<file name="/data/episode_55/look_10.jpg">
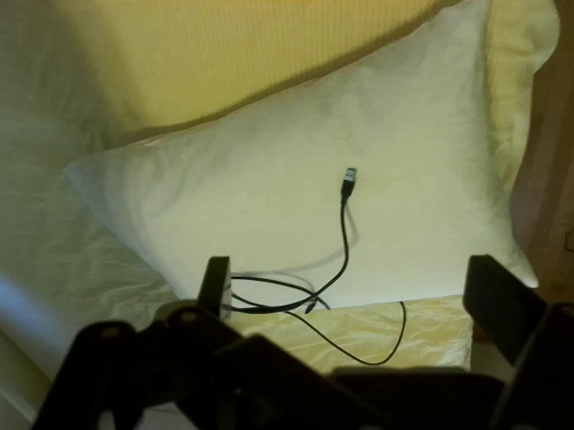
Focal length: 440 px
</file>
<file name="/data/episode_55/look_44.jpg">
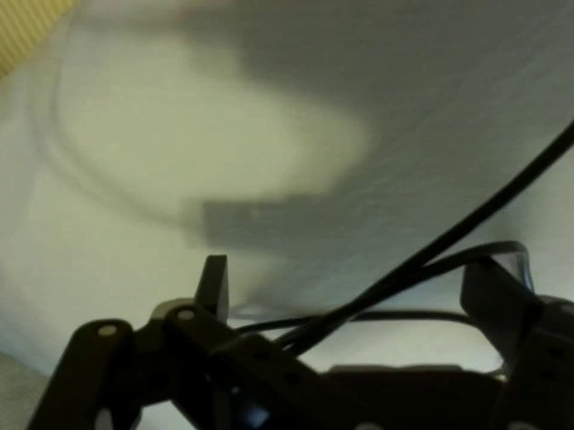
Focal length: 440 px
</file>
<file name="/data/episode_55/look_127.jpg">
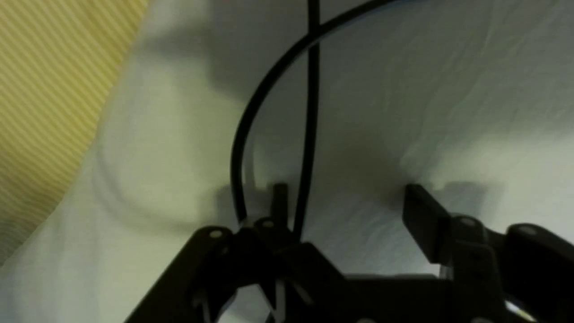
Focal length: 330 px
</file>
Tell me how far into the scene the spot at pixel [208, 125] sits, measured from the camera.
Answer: about 15.7 centimetres
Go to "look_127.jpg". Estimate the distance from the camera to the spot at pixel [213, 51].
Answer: about 14.5 centimetres
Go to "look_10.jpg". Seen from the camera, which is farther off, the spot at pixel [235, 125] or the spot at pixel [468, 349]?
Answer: the spot at pixel [468, 349]
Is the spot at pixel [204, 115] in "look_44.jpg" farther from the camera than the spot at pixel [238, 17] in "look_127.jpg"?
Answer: yes
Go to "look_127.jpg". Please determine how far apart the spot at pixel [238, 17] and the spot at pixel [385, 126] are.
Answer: about 8.1 centimetres
